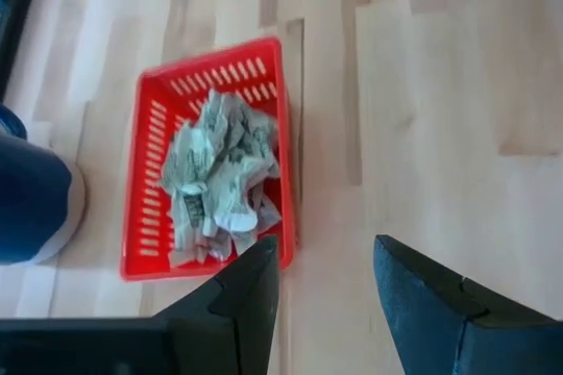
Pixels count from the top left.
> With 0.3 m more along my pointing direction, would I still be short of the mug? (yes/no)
no
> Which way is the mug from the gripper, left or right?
left
